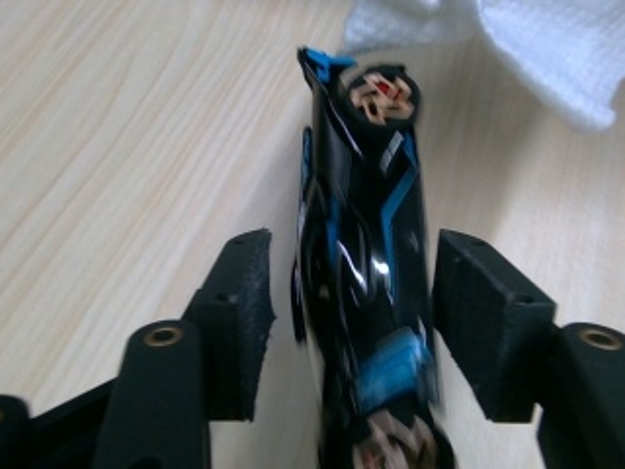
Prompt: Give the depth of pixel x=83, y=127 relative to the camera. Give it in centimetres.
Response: Approximately 21 centimetres.

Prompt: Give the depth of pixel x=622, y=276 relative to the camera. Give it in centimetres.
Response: Approximately 15 centimetres.

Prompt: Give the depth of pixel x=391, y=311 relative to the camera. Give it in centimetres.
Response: Approximately 8 centimetres.

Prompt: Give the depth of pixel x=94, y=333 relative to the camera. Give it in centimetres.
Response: Approximately 17 centimetres.

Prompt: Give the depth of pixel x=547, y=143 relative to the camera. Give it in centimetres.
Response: Approximately 18 centimetres.

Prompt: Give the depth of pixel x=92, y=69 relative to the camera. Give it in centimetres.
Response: Approximately 23 centimetres.

